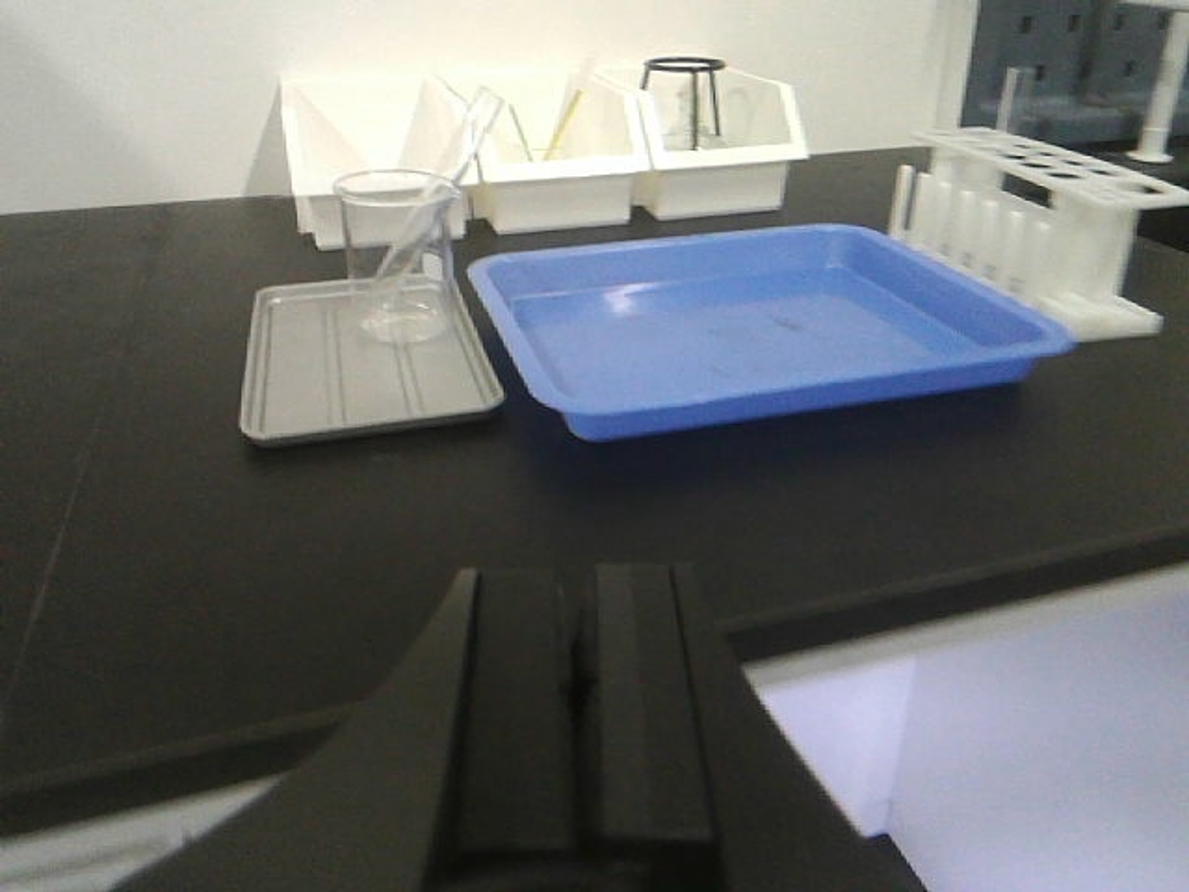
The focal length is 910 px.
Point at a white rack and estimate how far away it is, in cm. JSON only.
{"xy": [1059, 255], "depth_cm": 61.8}
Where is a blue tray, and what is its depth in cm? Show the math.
Pixel: (651, 335)
Opposite edges: (510, 351), (1014, 302)
Apparent span = √((1014 − 510)² + (351 − 302)²) = 506 px
Actual span ≈ 32.5 cm
Distance = focal length × actual span ÷ apparent span = 910 × 32.5 ÷ 506 = 58.4 cm
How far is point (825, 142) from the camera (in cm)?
112.9
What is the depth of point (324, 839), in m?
0.067
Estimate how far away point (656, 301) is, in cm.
68.0
